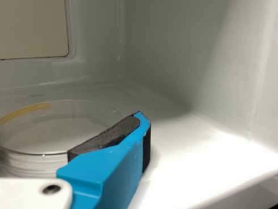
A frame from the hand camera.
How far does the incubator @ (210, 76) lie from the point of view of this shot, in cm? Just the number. 22
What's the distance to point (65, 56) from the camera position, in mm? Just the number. 334
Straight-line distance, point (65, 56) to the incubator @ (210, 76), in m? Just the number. 0.20
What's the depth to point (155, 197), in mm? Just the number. 145
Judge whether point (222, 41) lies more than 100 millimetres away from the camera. yes
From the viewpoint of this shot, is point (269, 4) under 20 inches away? yes
